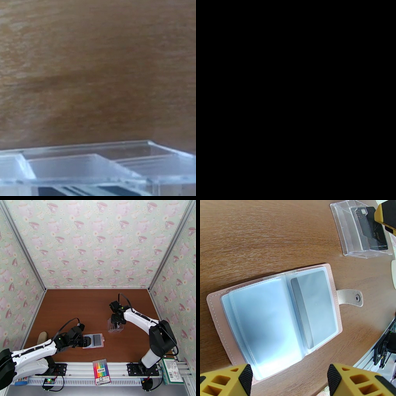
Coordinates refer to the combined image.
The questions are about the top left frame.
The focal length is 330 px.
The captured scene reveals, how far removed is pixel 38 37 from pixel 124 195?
0.087 metres

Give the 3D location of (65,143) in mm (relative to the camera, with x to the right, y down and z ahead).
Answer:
(-15, 20, 146)

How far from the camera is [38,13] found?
14.7cm

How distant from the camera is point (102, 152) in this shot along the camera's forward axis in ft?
0.478

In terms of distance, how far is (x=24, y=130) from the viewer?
0.481 feet

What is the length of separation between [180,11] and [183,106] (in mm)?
44

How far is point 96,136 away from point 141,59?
0.130ft

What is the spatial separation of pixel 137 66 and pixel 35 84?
0.151ft

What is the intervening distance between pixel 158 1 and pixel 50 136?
79 mm

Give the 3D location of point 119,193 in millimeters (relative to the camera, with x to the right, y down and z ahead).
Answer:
(6, 27, 91)

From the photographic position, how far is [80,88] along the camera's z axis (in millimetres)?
146

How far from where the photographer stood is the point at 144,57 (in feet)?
0.477

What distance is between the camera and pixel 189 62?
0.474 ft

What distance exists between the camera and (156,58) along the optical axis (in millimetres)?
145

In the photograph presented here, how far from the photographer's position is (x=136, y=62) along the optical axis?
14.5 cm

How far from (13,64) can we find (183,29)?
0.079 meters

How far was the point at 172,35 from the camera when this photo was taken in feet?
0.475

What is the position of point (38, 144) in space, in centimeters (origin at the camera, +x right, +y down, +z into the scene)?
(-2.7, 2.1, 14.6)
